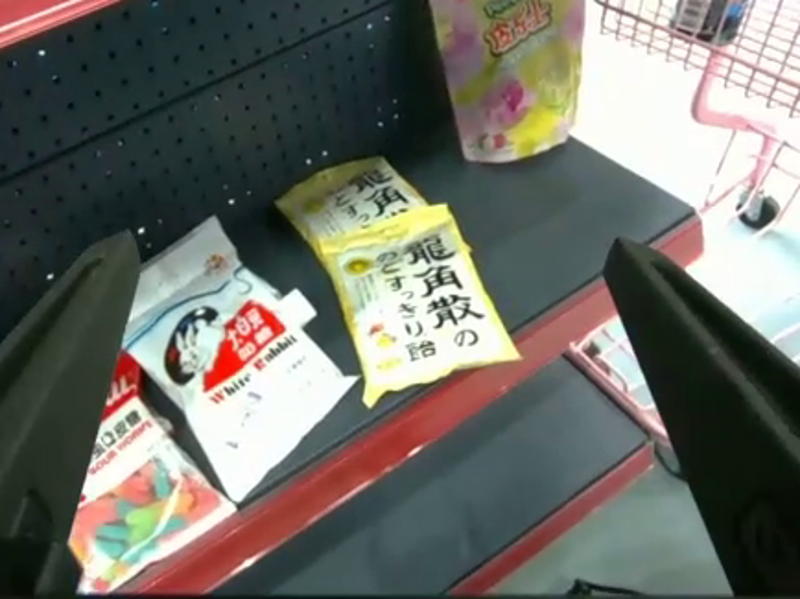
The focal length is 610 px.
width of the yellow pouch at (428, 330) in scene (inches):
4.8
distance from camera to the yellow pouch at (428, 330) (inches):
20.4
